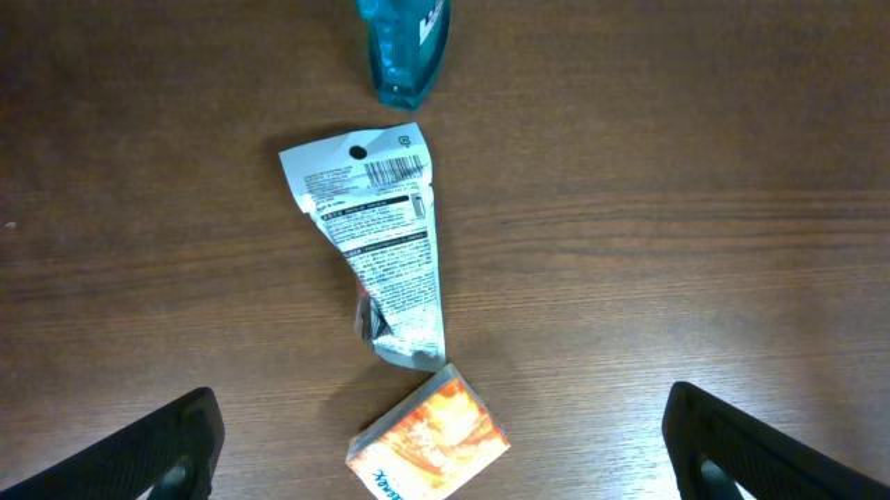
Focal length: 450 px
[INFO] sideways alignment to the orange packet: 0.4 cm left
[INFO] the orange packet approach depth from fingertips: 9.6 cm
